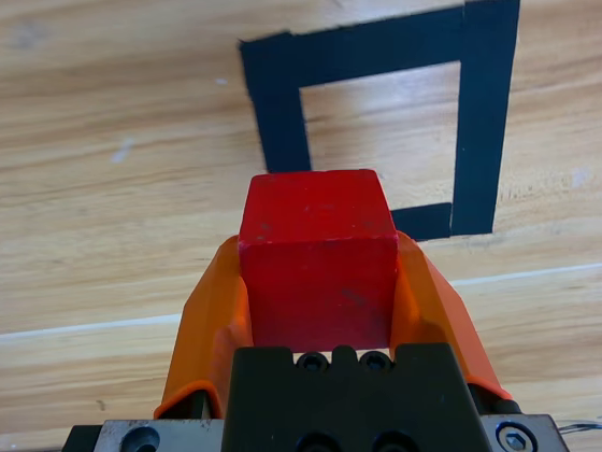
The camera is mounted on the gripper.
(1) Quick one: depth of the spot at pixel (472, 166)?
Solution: 0.186 meters.
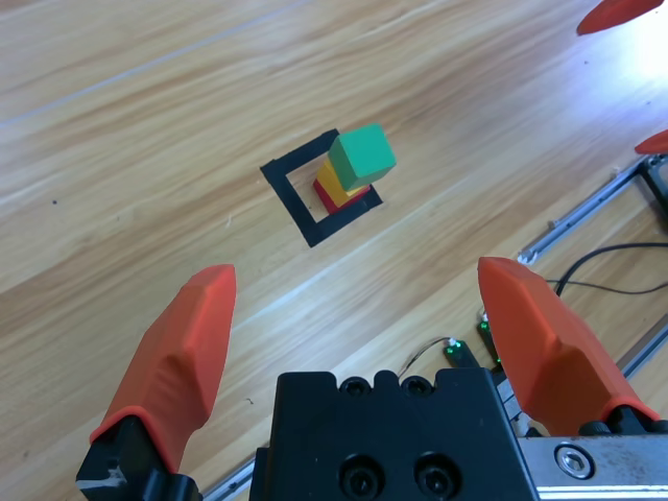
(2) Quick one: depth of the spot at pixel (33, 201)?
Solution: 0.385 meters.
